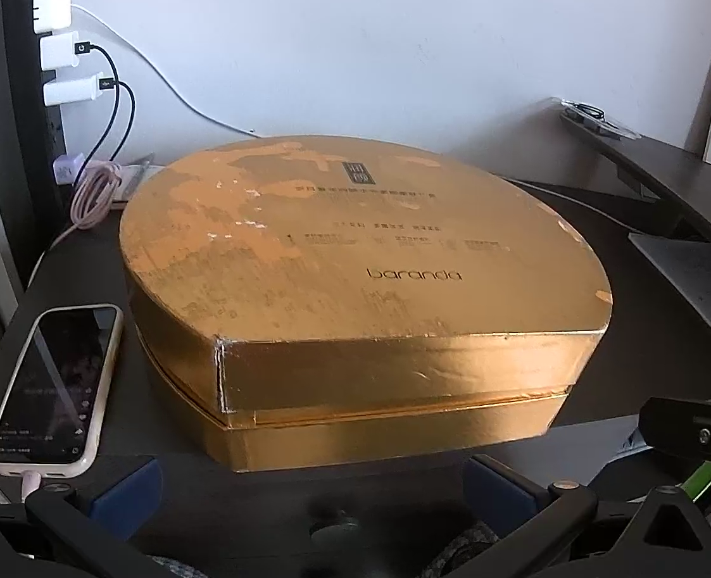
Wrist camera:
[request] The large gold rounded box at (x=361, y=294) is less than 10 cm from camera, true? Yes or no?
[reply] no
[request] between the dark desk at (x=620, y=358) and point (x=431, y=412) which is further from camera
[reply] the dark desk at (x=620, y=358)
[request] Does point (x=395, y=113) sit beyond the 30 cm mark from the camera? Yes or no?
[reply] yes
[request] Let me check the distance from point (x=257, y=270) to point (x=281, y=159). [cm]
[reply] 17.3 cm
